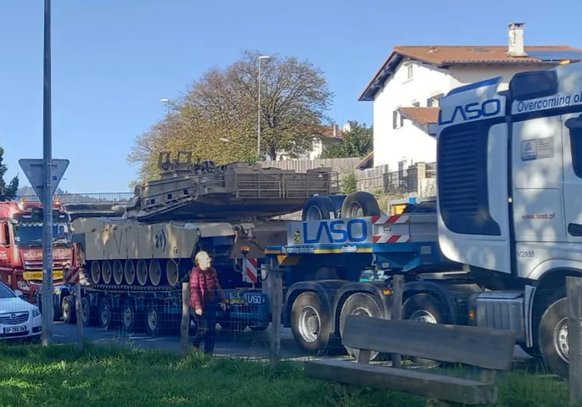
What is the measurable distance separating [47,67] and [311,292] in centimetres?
603

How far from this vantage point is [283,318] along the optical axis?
13969mm

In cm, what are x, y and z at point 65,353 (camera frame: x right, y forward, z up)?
(-315, 1250, -210)

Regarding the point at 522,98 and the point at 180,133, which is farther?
the point at 180,133

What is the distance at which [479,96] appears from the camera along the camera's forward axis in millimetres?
10617

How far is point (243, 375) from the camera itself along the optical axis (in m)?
9.88

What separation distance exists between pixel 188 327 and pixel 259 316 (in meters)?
3.45

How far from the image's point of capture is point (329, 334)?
12.8 metres

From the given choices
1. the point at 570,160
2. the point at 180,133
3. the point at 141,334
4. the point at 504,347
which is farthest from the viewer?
the point at 180,133

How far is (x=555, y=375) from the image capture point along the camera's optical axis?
9078 millimetres

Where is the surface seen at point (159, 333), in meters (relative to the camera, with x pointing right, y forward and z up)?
(-2.61, 17.73, -2.59)

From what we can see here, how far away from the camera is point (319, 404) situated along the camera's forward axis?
26.5ft

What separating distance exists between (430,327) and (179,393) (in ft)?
9.16

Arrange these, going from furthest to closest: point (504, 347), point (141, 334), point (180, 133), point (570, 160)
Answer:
1. point (180, 133)
2. point (141, 334)
3. point (570, 160)
4. point (504, 347)

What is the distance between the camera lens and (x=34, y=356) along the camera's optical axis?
12.5 meters

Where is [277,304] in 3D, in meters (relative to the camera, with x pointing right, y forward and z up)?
(-0.15, 10.23, -1.16)

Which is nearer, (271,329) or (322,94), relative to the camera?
(271,329)

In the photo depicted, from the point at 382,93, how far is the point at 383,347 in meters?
43.2

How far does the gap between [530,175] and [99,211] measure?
19486 millimetres

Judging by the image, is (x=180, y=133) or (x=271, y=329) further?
(x=180, y=133)

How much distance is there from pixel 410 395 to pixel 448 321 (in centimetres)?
369

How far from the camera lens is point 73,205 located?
28.2 meters

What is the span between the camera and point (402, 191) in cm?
3850
